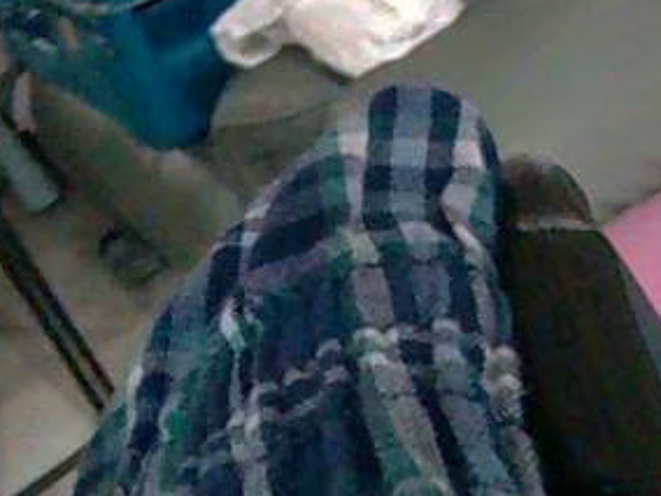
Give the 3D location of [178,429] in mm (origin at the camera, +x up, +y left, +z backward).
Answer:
(-14, 11, -73)

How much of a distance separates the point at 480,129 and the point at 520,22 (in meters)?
0.764

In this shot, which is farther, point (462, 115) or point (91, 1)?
point (91, 1)

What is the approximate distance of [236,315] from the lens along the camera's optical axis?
0.256ft

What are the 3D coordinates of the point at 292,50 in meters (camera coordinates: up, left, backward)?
(0.190, 0.036, -0.894)

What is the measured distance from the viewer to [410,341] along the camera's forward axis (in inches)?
2.56

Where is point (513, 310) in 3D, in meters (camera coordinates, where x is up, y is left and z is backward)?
(-0.005, -0.014, -0.071)

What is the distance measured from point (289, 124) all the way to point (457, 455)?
816 mm

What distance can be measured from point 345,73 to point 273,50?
0.104m

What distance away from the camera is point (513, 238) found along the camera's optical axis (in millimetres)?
79

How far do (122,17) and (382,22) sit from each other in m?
0.294

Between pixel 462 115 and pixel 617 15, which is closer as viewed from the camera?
pixel 462 115

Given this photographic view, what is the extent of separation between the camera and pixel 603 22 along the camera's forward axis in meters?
0.804

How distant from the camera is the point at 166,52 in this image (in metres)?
0.989

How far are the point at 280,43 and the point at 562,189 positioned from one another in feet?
2.717

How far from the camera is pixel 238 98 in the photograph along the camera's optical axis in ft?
3.027

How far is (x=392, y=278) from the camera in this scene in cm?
7.0

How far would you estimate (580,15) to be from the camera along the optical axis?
31.96 inches

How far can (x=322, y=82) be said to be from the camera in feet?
2.788
